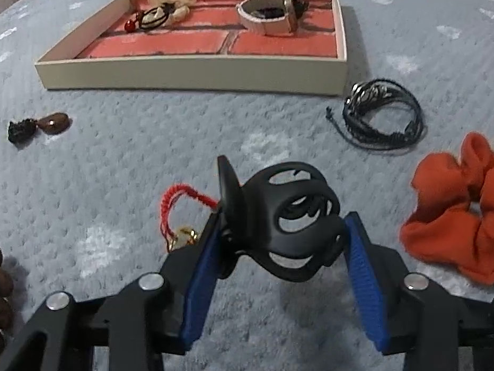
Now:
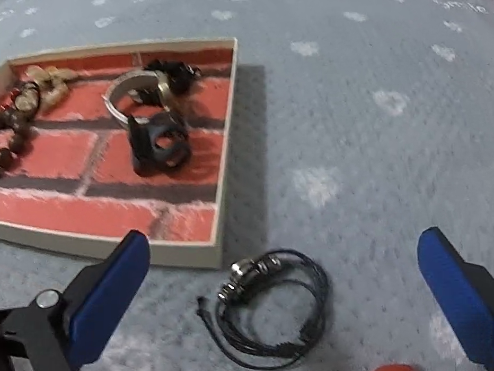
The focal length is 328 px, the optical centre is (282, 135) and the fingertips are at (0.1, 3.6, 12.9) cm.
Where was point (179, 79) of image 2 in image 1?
[296, 4]
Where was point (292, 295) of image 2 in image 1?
[395, 113]
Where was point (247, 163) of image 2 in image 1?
[351, 49]
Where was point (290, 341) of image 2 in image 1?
[400, 132]
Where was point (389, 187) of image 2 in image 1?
[454, 67]
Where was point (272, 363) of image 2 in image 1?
[388, 148]
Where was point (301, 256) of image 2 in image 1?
[401, 87]
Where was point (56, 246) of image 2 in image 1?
[203, 84]
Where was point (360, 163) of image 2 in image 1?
[432, 55]
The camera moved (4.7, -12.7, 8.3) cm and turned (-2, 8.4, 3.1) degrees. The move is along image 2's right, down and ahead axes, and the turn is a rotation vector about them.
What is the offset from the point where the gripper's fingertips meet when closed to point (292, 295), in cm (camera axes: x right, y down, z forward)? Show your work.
Match in image 1: (395, 113)
Lens distortion: too large to triangulate
Depth ≈ 18.1 cm
Right of the camera ≈ 0.6 cm
Down from the camera ≈ 9.7 cm
From the fingertips = (right, down, depth) - fingertips = (0.6, 9.7, 18.1) - (0.1, 3.6, 12.9) = (0.5, 6.1, 5.2) cm
If I closed now, would that point be between the fingertips? no
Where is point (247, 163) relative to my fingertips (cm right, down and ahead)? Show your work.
Match in image 1: (351, 49)
Lens distortion: small
Without the rotation = (351, 49) rotated by (2, -8.4, -3.1) degrees = (297, 36)
Shift in y = 36 - 163 = -127 px
Pixels from centre = 36 - 135 = -99 px
Depth = (focal length × move down - pixels from centre × move ahead) / shift = (328 × (-12.7) - (-99) × 8.3) / (-127) = (-4165.6 - (-821.7)) / (-127) = -3343.9 / (-127) = 26.3 cm
Right of the camera = (x - centre x) × depth / focal length = (247 - 282) × 26.3 / 328 = -2.8 cm
Down from the camera = (y - centre y) × depth / focal length = (163 - 135) × 26.3 / 328 = 2.2 cm
From the fingertips = (right, down, depth) - fingertips = (-2.8, 2.2, 26.3) - (0.1, 3.6, 12.9) = (-2.9, -1.4, 13.4) cm
If I closed now, would that point be between the fingertips? no
